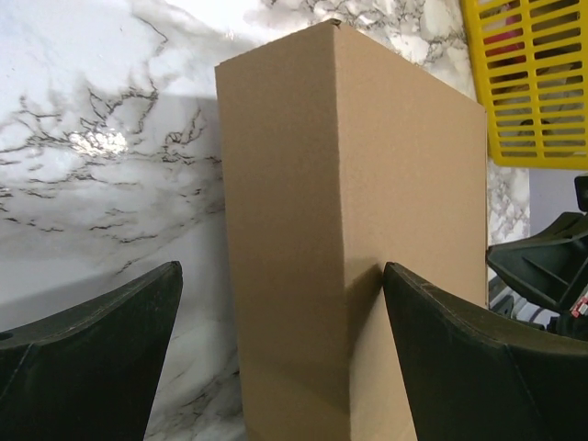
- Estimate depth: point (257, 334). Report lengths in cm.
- 16 centimetres.
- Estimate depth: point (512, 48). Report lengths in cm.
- 40 centimetres.
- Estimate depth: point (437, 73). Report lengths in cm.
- 38 centimetres.
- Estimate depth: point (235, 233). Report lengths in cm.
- 15 centimetres.
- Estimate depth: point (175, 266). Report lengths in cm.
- 14 centimetres.
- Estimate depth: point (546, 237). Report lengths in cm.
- 35 centimetres.
